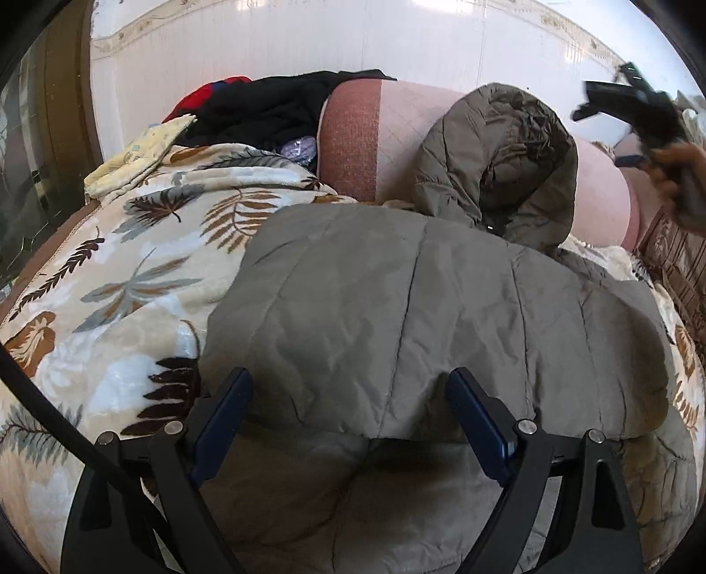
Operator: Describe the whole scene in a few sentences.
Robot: A grey quilted jacket with a hood lies folded on a cream blanket printed with brown and grey leaves. Behind it are a pink cushioned backrest and a pile of black, red and yellow fabric against a pale wall. Dark gripper fingers with blue pads reach in from the bottom, and a hand holds a dark device at the right.
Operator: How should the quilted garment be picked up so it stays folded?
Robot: Support it from underneath on both sides and lift it slowly.
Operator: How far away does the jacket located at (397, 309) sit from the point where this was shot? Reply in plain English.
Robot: The camera sees the jacket located at (397, 309) at a depth of 0.143 m.
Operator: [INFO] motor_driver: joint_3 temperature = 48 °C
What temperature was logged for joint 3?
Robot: 48 °C
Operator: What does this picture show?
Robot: It shows a folded grey hooded jacket on a leaf-patterned blanket, with gripper fingers in front of it.
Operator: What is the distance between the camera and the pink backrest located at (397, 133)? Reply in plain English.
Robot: The pink backrest located at (397, 133) lies at roughly 0.381 m from the camera.
